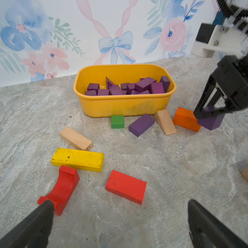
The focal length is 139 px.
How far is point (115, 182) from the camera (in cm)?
22.1
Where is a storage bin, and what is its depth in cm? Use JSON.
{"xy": [125, 105], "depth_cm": 31.6}
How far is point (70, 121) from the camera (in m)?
0.337
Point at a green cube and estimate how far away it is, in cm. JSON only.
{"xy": [117, 121], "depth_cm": 31.8}
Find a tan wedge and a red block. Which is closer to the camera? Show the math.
Tan wedge: pixel (165, 122), depth ≈ 31.7 cm
Red block: pixel (126, 186), depth ≈ 21.6 cm
Comparison: 21.6 < 31.7
Closer to the camera: red block
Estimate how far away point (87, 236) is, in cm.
18.6
